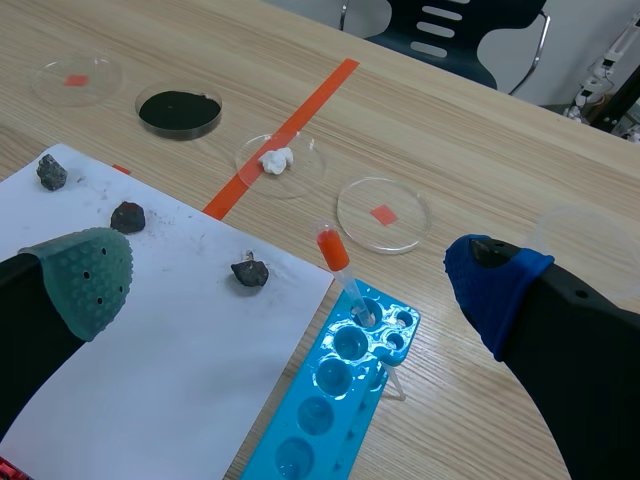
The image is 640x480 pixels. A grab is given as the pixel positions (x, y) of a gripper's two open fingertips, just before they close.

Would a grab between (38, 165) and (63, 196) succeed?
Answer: Yes

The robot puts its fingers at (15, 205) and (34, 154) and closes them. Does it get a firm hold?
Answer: No

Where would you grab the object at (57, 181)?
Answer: [[26, 196], [80, 164]]

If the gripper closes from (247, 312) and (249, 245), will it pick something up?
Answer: Yes

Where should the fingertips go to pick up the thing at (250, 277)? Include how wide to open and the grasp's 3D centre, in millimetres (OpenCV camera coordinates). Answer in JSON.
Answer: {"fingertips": [[246, 257], [256, 301]], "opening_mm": 41, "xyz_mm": [-61, 33, 316]}

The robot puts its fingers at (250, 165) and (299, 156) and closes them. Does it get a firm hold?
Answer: Yes

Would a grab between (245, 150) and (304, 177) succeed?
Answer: Yes

